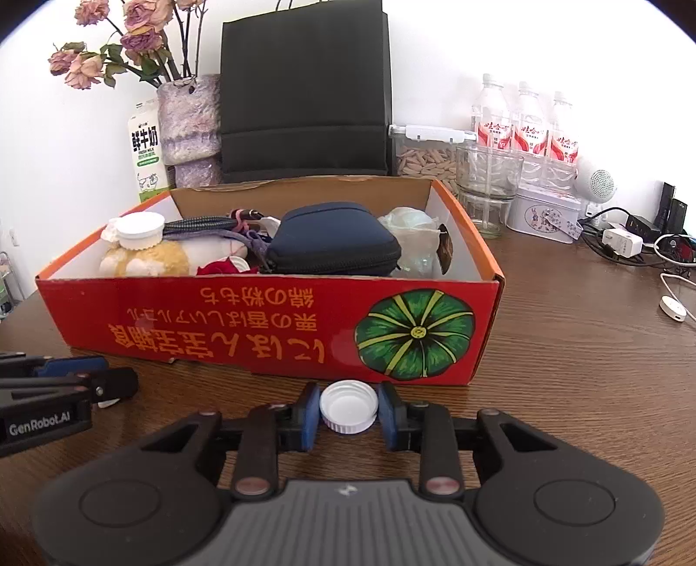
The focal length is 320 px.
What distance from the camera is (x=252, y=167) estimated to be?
438 millimetres

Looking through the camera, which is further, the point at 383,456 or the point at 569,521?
the point at 383,456

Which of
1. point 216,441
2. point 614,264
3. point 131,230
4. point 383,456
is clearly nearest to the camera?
point 216,441

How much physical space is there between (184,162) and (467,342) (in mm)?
502

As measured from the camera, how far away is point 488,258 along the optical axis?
15.2 cm

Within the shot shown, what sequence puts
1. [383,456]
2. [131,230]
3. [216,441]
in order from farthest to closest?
1. [131,230]
2. [383,456]
3. [216,441]

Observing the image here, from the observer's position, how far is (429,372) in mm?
171

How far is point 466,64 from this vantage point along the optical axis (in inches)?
14.77

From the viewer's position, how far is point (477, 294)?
0.139 metres

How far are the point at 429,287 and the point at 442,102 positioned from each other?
450 mm

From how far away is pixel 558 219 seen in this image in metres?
0.357

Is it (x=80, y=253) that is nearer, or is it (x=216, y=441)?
(x=216, y=441)

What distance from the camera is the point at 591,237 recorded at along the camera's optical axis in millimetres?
388

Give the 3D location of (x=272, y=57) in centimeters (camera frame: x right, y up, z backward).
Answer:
(-10.8, 36.1, -34.0)

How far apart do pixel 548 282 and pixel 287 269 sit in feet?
0.869

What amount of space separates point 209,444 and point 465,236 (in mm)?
183

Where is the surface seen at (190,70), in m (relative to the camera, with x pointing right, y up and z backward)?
(-0.247, 0.380, -0.351)

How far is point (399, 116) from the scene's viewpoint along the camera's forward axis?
1.486 feet

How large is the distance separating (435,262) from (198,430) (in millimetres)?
215

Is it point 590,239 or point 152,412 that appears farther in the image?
point 590,239

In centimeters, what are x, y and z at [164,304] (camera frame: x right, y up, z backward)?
(-10.2, 0.5, -15.9)

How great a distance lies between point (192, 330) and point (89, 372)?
2.63 inches

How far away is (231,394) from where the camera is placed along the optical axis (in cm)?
17.5
